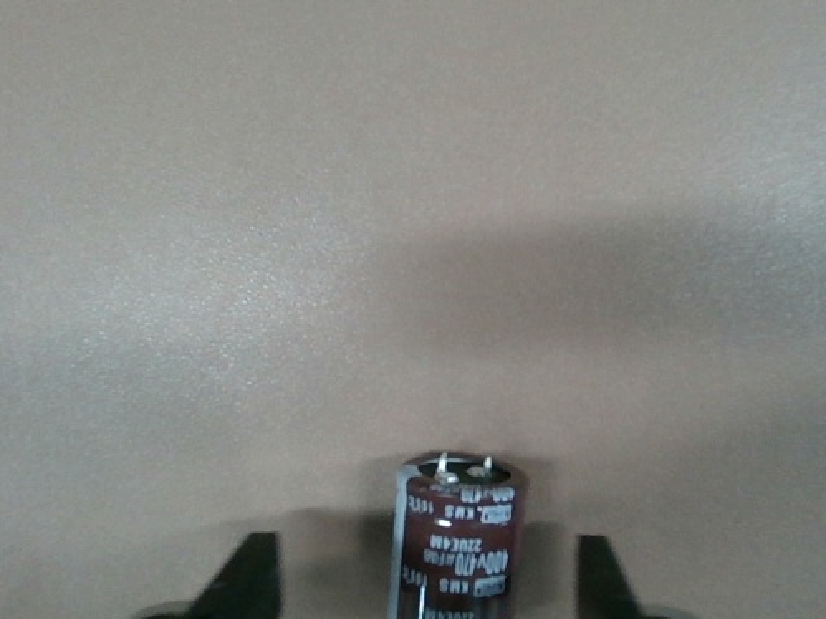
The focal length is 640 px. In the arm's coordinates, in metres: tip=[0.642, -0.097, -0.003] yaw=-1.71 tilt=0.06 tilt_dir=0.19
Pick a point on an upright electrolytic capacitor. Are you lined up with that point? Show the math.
Upright electrolytic capacitor: at (457, 578)
Where the gripper would land: (426, 580)
Error right in the image: about 0.009 m
Error up in the image: about 0.012 m
Image right, in the arm's axes = (cos(yaw), sin(yaw)) = (cos(-1.71), sin(-1.71)) = (-0.139, -0.990)
Image up, in the arm's axes = (-sin(yaw), cos(yaw)) = (0.990, -0.139)
Move = error right * image right + error up * image up = 0.009 * (-0.139, -0.990) + 0.012 * (0.990, -0.139) = (0.011, -0.011) m
Target = tip + move = (0.642, -0.097) + (0.011, -0.011) = (0.653, -0.108) m
Length of the move = sqrt(0.011^2 + (-0.011)^2) = 0.016 m
Lined up (within 0.02 m)? 0.016 < 0.02, so yes
